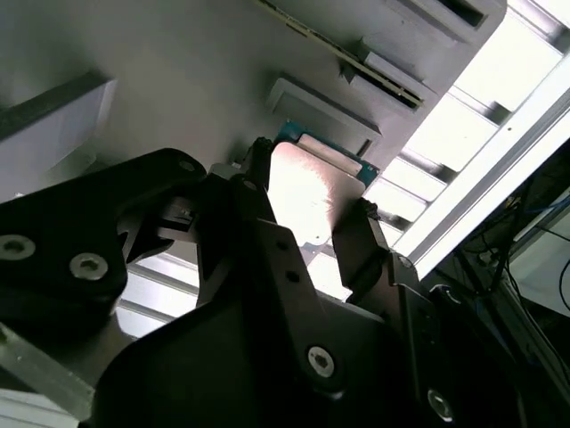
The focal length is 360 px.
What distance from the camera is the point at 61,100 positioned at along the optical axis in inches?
5.51

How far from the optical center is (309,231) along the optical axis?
0.519 feet

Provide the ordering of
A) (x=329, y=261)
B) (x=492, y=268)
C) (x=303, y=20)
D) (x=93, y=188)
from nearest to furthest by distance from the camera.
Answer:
(x=93, y=188) < (x=303, y=20) < (x=329, y=261) < (x=492, y=268)

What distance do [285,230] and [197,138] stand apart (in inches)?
4.40

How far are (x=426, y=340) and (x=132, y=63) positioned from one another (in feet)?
0.55

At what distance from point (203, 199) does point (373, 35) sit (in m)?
0.11

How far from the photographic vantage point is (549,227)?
1055mm

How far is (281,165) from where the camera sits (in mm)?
140

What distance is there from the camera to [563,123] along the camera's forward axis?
0.601 ft

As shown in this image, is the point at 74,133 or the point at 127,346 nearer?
the point at 127,346

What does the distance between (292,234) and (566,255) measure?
1.37m

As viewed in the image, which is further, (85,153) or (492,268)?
(492,268)

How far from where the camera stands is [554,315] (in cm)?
142.2

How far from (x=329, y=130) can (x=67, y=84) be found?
119 millimetres

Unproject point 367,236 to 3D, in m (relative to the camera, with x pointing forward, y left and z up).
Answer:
(0.136, -0.032, -0.009)

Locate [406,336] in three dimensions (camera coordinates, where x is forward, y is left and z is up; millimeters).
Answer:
(80, -28, -28)

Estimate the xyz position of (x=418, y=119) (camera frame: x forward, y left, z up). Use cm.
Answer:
(17.9, -6.8, 4.7)

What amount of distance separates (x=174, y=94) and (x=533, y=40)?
0.17m

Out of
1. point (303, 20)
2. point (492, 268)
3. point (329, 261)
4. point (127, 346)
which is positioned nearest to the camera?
point (127, 346)

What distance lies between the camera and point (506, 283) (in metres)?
1.01

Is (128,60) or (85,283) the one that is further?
(128,60)

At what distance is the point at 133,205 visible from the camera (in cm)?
8.6

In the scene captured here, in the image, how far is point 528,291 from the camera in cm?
121.1
